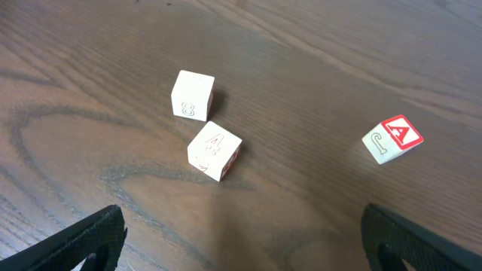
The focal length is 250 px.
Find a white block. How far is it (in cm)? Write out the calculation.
Pixel: (191, 95)
Edge pixels: (187, 117), (196, 73)
Size in the image = √((196 − 187)² + (117 − 73)²) = 45 px
Physical size ≈ 3.8 cm
Distance = focal length × physical size / size in the image = 250 × 3.8 / 45 = 21.1 cm
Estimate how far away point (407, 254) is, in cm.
6.8
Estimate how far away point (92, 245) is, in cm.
7.7
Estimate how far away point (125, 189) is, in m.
0.183
